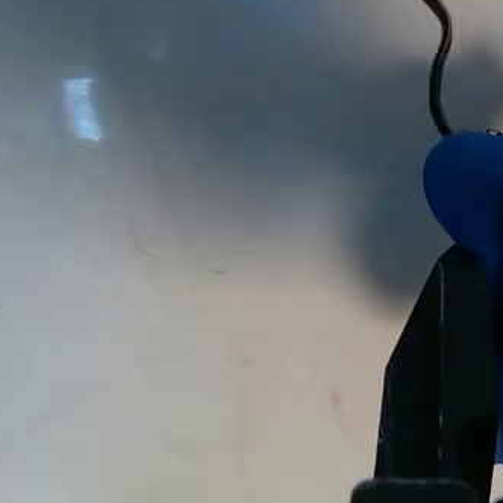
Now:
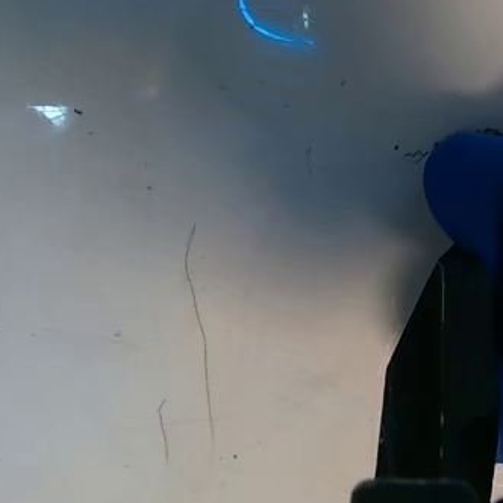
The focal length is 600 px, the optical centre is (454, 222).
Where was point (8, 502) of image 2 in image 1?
[21, 351]
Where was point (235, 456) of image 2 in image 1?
[225, 274]
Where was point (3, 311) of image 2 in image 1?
out of view
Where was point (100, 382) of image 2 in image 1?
[72, 210]
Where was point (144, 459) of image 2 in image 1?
[137, 289]
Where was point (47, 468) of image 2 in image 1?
[47, 312]
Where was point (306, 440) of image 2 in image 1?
[292, 245]
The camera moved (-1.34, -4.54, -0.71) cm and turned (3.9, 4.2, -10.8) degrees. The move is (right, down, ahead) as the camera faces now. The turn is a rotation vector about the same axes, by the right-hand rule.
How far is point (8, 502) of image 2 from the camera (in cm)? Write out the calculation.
In image 1: (21, 351)
Lens distortion: too large to triangulate
Estimated depth ≈ 13.6 cm
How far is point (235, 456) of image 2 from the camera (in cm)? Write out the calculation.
In image 1: (225, 274)
Lens distortion: small
Corrected for the turn = (225, 274) rotated by (-3.9, -4.2, 10.8) degrees = (162, 268)
Parallax in y = 268 − 456 = -188 px
Pixels from centre = 268 − 222 = 46 px
Depth = (focal length × move down − pixels from centre × move ahead) / parallax = (600 × (-4.54) − 46 × (-0.71)) / (-188) = (-2724 − (-32.66)) / (-188) = -2691.34 / (-188) = 14.3 cm
